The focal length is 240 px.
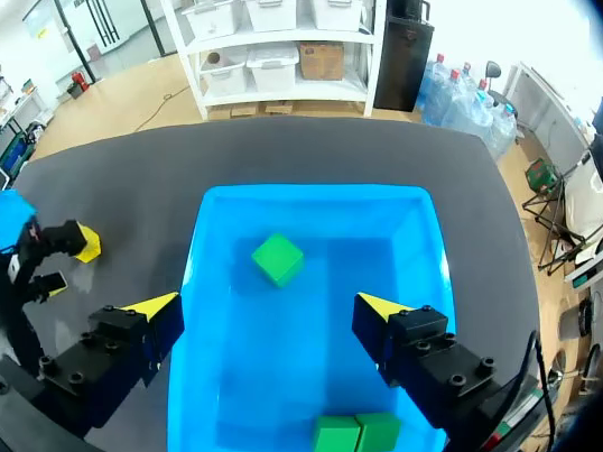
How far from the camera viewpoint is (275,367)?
0.166 metres

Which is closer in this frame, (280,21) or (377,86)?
(280,21)

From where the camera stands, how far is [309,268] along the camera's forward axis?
0.204 meters

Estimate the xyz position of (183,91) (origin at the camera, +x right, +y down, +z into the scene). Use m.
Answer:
(-0.983, -1.147, 1.596)

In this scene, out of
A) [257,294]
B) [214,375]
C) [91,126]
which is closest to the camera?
[214,375]

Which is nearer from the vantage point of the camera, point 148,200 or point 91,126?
point 148,200

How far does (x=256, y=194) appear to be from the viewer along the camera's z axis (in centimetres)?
16.2

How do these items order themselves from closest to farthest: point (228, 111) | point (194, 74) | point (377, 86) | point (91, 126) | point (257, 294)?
1. point (257, 294)
2. point (194, 74)
3. point (377, 86)
4. point (228, 111)
5. point (91, 126)

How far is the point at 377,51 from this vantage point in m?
0.971

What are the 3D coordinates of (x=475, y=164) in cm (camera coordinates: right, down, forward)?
(26.1, -8.5, 27.2)

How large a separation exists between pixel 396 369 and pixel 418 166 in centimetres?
25.4

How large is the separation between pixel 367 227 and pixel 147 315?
0.563 feet

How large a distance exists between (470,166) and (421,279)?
22.5cm

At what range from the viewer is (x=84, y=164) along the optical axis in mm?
293

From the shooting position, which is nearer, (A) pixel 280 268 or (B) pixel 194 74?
(A) pixel 280 268

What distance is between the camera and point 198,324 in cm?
13.5

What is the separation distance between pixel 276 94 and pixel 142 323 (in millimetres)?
1459

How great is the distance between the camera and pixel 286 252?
0.606 feet

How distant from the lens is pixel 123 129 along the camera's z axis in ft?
4.683

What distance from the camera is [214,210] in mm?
164

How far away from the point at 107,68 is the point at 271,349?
416.6 cm

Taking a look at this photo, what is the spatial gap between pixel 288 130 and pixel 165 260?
8.63 inches

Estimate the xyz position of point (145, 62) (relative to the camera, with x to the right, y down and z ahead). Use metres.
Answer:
(-2.118, -2.284, 2.161)
